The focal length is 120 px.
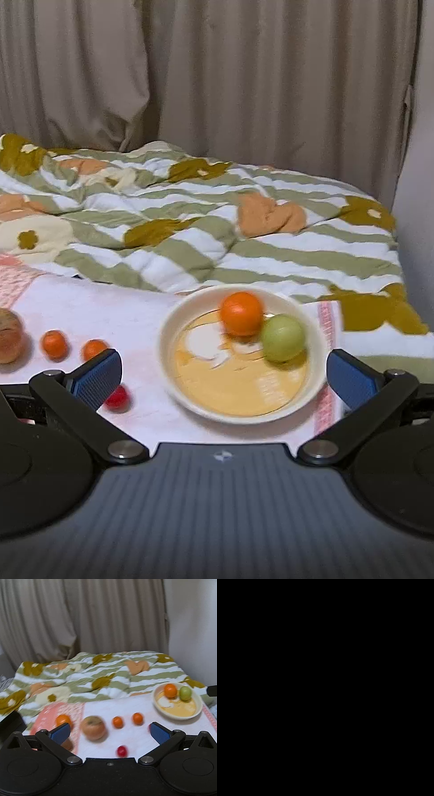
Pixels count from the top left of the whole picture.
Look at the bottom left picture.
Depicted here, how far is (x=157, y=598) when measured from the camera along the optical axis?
1.116m

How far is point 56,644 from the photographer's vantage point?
1.323 metres

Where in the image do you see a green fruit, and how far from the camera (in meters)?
(185, 693), 0.397 meters

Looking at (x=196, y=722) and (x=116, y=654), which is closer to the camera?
(x=196, y=722)

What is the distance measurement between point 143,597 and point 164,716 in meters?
1.391

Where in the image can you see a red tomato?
(122,751)

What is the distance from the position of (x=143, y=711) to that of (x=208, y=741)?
34.9 centimetres

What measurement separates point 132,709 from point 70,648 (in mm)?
1176

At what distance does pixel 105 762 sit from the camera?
59mm

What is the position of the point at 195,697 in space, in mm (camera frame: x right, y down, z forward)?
(340, 36, 402)

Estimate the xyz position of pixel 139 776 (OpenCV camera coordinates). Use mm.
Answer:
(15, 42, 46)

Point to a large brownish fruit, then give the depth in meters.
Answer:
[93,727], 0.316 meters

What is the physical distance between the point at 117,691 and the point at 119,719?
1.336ft

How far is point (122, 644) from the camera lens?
4.843ft

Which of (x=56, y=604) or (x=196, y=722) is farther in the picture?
(x=56, y=604)

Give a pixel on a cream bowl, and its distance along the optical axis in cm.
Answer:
(197, 711), 34.6 cm

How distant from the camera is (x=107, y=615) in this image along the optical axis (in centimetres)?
127.3

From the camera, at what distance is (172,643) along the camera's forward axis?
1.243m

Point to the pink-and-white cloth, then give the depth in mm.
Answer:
(111, 707), 452 mm

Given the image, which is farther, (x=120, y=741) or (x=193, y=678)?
(x=193, y=678)

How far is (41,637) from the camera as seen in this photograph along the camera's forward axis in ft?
4.034

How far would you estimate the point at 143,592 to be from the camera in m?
1.091
